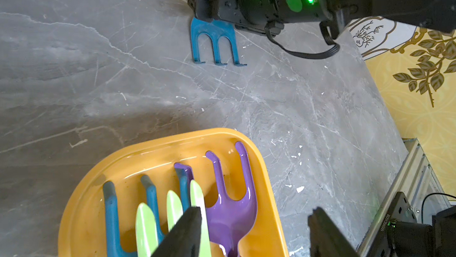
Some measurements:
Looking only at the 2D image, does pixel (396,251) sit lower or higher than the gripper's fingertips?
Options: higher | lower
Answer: lower
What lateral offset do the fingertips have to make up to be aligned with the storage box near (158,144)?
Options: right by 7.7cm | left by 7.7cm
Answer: left by 7.7cm
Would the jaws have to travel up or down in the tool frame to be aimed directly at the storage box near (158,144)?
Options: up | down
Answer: down
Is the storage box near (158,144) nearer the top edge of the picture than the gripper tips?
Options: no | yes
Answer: yes
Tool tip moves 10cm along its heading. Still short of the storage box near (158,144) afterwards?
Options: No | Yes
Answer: No
